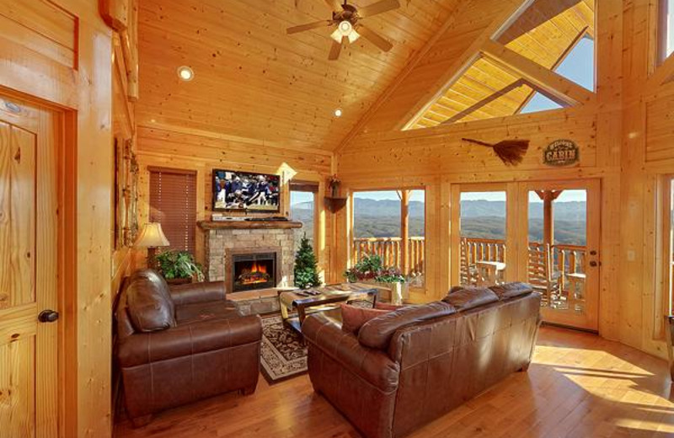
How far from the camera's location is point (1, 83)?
4.85 feet

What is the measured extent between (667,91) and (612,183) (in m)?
1.11

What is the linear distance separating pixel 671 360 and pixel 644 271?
1.21 m

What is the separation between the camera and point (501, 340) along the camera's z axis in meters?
2.63

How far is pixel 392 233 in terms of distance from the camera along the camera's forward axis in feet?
21.5

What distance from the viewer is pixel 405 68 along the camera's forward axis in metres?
5.82

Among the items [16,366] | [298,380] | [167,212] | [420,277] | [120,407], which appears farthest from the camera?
[420,277]

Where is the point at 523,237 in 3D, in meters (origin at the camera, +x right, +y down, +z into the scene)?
(2.81, 0.27, 4.81)

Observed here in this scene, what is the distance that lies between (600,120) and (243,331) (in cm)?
500

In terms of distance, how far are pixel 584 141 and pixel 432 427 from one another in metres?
4.16

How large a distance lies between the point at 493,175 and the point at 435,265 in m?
1.76

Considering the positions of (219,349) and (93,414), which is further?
(219,349)

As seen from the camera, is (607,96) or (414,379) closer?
(414,379)

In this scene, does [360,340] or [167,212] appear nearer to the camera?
[360,340]

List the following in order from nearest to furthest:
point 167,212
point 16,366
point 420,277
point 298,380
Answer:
point 16,366, point 298,380, point 167,212, point 420,277

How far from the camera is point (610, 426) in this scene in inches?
91.8

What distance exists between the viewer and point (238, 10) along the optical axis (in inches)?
158

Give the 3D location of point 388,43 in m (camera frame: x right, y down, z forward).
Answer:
(0.56, -1.91, 3.47)

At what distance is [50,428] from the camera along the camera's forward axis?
181 cm

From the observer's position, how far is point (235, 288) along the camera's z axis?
5465 millimetres

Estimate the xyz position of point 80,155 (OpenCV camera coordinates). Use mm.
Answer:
(-1481, -367, 1847)

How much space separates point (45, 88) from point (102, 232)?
0.84 metres

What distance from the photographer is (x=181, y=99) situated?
4.80 m
